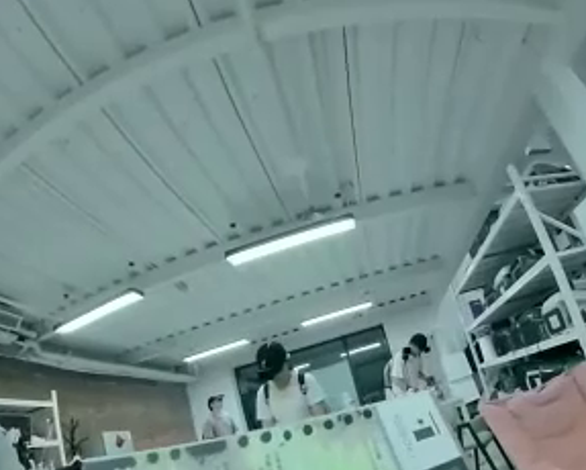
1. The book at <280, 466> is how far from the spot at <190, 121> (m)? Digits only.
2.32
2. Which one's further back, the spot at <558, 325> or the book at <280, 466>?
spot at <558, 325>
3. Please estimate how far the spot at <229, 276> lies from the spot at <558, 325>. In m, please. Digits only.
3.67
4. Need to know the nearer one: the spot at <521, 203> or the spot at <440, 66>.
spot at <521, 203>
5. Work out how far the spot at <350, 366> is from the camera's viewpoint. In m, please. Digits only.
5.10
